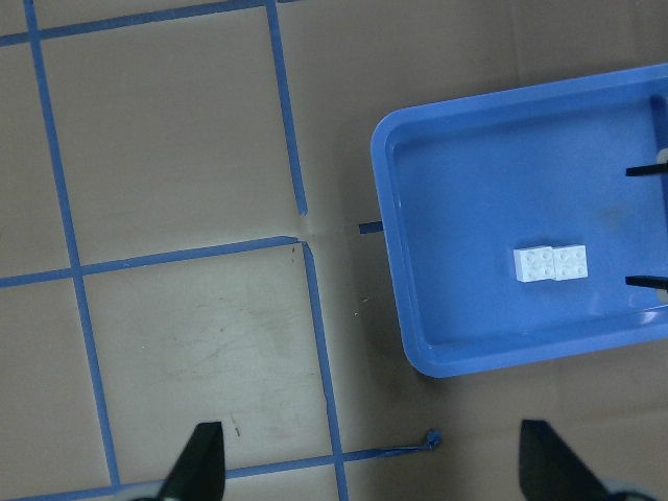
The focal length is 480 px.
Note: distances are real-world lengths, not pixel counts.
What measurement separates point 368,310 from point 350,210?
4.21 inches

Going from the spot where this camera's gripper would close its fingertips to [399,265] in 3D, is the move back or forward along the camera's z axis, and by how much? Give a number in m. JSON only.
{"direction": "forward", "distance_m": 0.314}

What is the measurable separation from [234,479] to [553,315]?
0.38 meters

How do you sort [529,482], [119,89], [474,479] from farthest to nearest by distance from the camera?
[474,479] > [119,89] > [529,482]

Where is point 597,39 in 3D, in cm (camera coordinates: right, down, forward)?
(26.5, -21.7, 49.0)

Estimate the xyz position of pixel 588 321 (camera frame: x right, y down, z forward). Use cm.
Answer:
(26.5, 7.3, 51.0)

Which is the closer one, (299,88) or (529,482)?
(529,482)

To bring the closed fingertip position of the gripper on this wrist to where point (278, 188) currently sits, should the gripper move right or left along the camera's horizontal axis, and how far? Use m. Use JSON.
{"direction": "left", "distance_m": 0.073}

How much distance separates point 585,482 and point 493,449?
45.4cm

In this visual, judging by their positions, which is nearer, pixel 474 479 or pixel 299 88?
pixel 299 88

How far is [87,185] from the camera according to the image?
1.634ft

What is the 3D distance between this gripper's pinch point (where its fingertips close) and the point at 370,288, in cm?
34.8

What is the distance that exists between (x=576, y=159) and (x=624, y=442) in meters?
0.31

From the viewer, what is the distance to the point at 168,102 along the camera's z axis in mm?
492

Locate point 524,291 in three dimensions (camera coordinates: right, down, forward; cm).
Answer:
(19.7, 4.1, 50.9)

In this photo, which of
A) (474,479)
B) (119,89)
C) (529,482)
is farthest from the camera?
(474,479)

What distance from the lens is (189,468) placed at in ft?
0.38

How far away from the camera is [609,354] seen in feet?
1.69

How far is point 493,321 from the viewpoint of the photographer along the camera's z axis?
1.677 ft

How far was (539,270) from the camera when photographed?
1.599 feet

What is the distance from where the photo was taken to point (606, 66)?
19.38 inches

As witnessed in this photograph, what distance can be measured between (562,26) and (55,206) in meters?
0.55

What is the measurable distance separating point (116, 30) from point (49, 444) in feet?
1.44

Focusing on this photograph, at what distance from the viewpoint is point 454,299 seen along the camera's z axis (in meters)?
0.51

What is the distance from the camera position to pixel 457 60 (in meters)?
0.49

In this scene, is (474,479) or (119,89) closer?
(119,89)

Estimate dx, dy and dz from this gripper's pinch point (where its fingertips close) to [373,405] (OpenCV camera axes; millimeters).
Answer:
(26, 106, 357)
